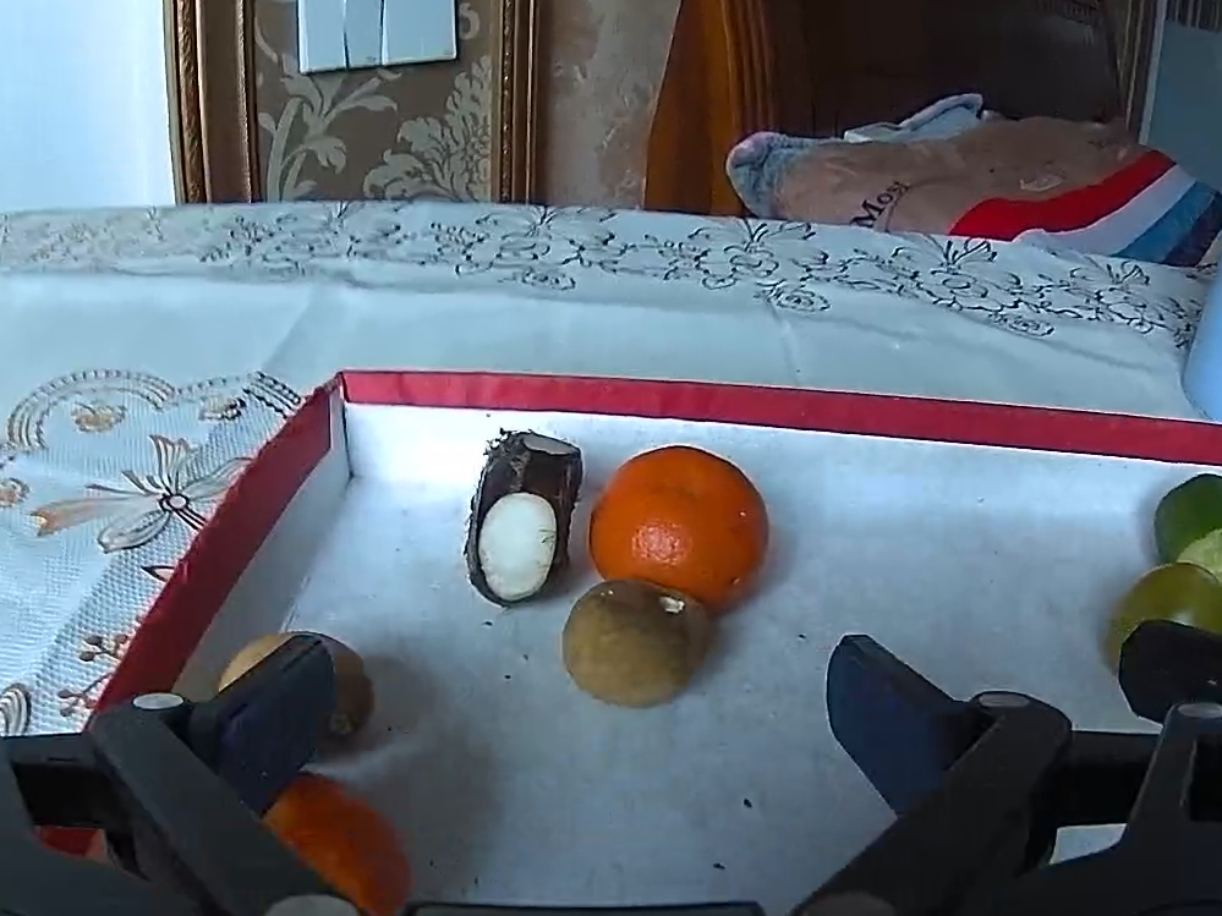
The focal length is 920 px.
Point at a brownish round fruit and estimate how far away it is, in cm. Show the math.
Pixel: (635, 640)
Endpoints: (565, 624), (698, 663)
Size in pixels = √((698 − 565)² + (663 − 624)²) = 139 px
Physical size ≈ 2.9 cm
Depth = focal length × physical size ÷ size in pixels = 920 × 2.9 ÷ 139 = 19.2 cm
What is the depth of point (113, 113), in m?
0.711
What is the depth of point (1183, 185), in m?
1.541
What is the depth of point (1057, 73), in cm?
185.7
